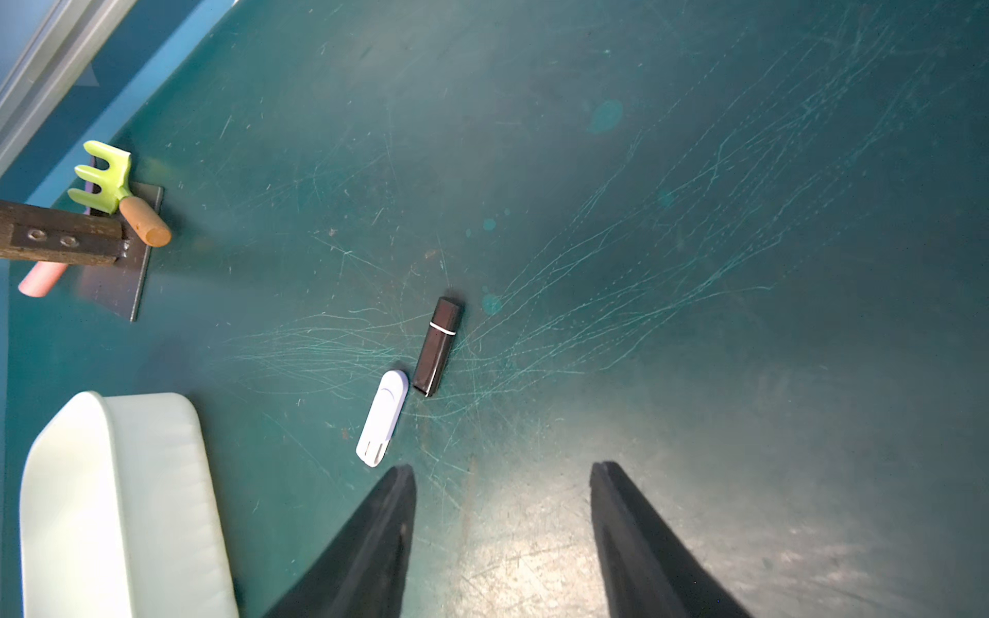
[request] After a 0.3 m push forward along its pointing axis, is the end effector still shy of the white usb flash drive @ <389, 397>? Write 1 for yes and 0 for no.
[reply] 0
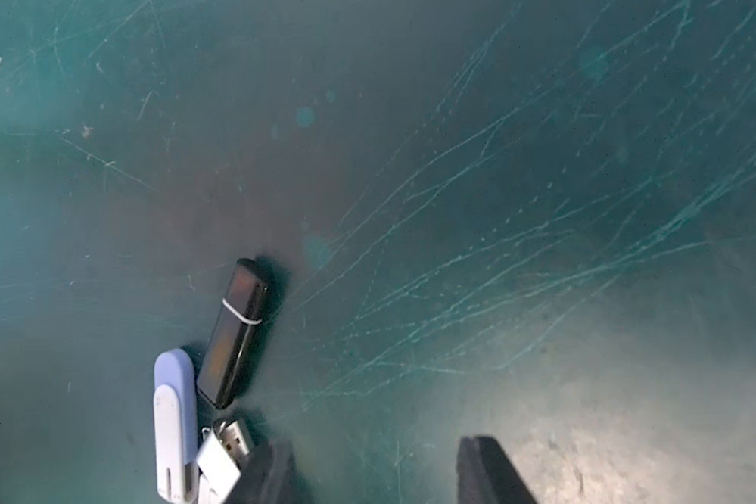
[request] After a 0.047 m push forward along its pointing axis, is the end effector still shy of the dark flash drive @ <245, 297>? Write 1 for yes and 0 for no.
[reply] 1
